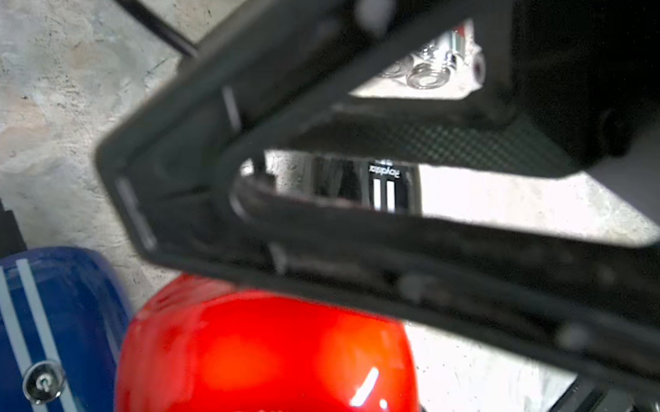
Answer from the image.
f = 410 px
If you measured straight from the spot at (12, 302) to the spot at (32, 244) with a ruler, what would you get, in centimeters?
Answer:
My estimate is 3.4 centimetres.
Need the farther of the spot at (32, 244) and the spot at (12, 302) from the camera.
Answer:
It would be the spot at (32, 244).
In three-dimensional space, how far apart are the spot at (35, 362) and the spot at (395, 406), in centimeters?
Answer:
Straight line: 9.9 centimetres.
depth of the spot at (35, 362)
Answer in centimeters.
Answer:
The spot at (35, 362) sits about 10.3 centimetres away.
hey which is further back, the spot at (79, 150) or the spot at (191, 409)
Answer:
I think the spot at (79, 150).
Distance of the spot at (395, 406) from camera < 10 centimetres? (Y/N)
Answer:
Y
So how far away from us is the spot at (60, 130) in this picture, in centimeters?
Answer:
That's 13.6 centimetres.
